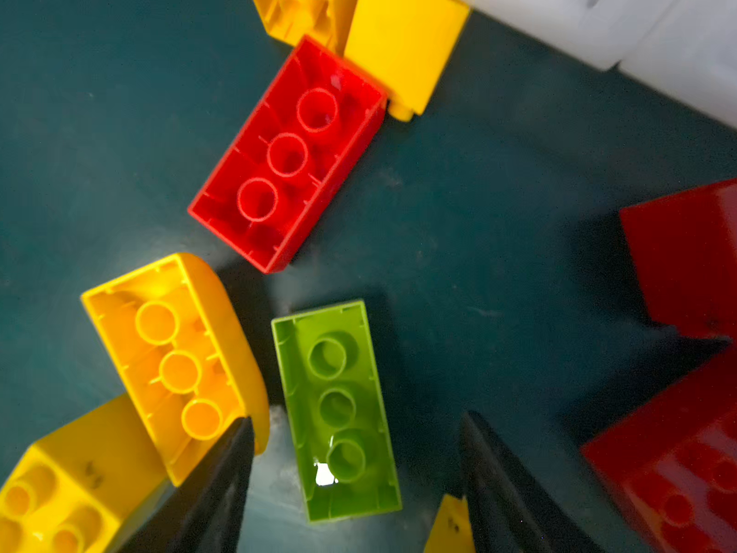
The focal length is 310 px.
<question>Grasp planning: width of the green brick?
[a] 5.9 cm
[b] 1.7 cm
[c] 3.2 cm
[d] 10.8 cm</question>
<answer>c</answer>
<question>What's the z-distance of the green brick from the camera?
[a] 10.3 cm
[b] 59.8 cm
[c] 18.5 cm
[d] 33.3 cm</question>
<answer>a</answer>
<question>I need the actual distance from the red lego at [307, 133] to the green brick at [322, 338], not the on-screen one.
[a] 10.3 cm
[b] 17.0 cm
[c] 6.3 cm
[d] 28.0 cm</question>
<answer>c</answer>
